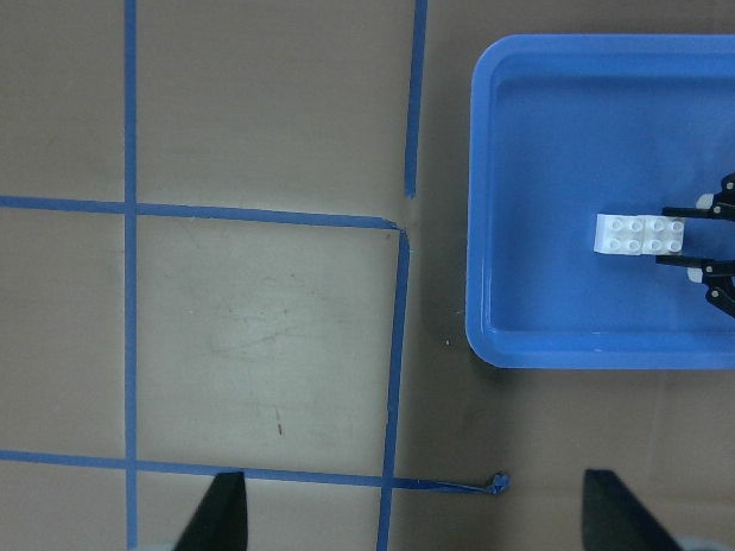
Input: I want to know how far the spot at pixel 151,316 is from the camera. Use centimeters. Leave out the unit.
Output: 50.2
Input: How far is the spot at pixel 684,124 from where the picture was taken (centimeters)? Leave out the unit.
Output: 45.4
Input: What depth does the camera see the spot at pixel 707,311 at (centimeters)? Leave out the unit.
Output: 47.7
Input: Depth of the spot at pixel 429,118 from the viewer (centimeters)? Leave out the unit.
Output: 46.4
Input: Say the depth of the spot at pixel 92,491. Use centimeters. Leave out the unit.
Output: 53.0
